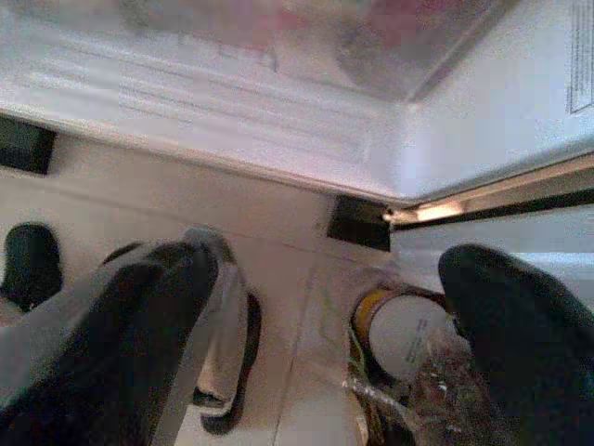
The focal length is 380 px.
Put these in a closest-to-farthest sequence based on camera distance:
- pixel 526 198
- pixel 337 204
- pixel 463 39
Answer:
1. pixel 526 198
2. pixel 463 39
3. pixel 337 204

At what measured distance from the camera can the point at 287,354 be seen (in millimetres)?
568

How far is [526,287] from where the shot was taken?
72 mm

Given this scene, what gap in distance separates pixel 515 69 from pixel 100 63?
423mm

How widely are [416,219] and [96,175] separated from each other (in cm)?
44.6

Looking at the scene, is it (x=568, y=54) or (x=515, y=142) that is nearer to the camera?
(x=568, y=54)

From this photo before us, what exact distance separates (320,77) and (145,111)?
0.206 m

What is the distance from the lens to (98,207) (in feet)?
1.786

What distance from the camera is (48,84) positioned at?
0.436 meters

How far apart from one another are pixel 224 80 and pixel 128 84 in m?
0.111

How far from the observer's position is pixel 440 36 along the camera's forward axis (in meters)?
0.353

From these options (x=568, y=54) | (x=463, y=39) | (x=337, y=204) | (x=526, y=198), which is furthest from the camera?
(x=337, y=204)

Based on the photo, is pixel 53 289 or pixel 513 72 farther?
pixel 53 289

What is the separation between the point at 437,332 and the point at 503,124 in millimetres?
180

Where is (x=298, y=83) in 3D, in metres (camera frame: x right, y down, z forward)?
(0.003, -0.156, 0.432)

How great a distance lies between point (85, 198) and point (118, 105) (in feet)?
0.586

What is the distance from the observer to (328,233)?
552 mm

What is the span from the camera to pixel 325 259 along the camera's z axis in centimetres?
55.8

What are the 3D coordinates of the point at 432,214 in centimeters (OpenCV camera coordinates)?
(14.8, -0.6, 40.7)

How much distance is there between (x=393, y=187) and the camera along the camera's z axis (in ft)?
1.487

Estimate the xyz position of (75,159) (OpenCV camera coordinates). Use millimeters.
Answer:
(-317, -87, 542)

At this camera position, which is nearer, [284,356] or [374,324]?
[374,324]

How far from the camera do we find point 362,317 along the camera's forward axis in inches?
16.57
